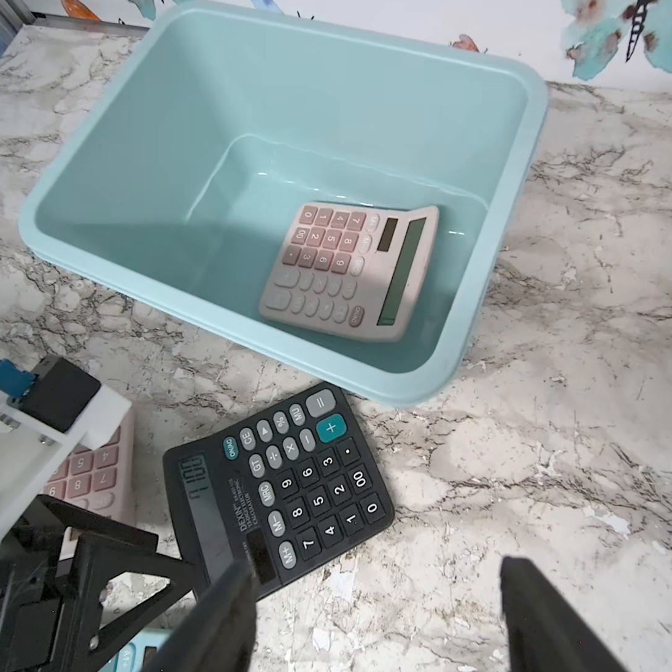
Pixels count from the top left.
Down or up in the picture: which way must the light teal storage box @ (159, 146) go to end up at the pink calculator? Down
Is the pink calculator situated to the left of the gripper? Yes
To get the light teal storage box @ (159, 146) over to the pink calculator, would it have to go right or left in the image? Right
